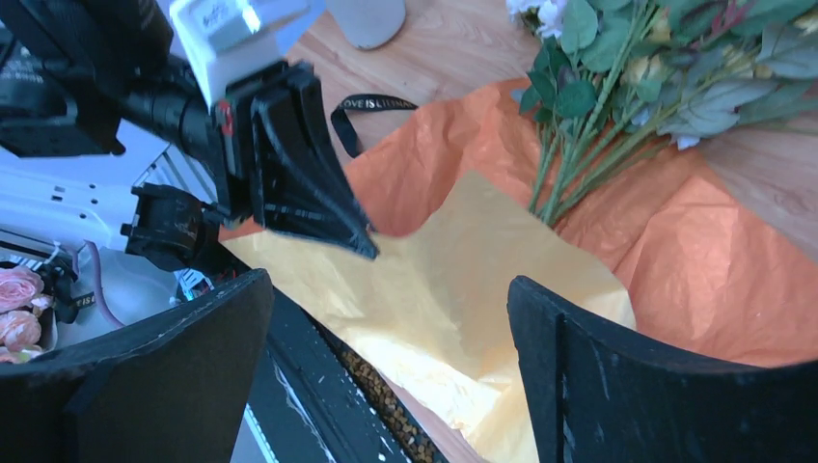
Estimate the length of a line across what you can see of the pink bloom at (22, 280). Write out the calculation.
True size: about 7.1 cm
Endpoints: (22, 265), (22, 307)
Size in the image = 307 - 265 = 42 px
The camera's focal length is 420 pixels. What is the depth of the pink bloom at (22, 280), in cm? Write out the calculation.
Depth = focal length * true size / size in the image = 420 * 7.1 / 42 = 71.0 cm
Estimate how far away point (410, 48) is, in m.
0.59
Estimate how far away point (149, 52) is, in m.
0.24
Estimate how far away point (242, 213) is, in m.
0.27
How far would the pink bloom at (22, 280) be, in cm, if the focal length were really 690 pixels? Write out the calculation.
Depth = focal length * true size / size in the image = 690 * 7.1 / 42 = 116.6 cm
